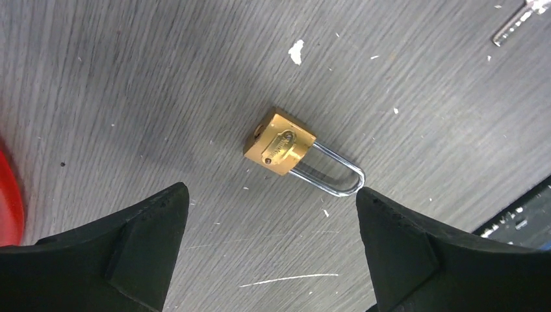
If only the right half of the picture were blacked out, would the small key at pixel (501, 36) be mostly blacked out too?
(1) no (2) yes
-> 2
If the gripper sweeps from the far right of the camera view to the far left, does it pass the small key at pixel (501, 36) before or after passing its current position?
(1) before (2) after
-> 1
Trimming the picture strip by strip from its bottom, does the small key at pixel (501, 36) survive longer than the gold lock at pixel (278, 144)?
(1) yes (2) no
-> 1
